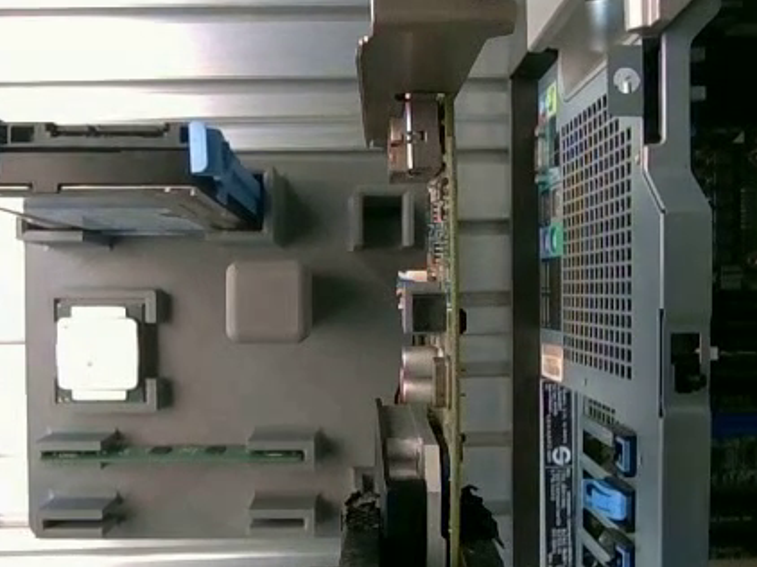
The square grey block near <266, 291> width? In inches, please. Width-wise, the square grey block near <266, 291> comes in at 1.2 in.
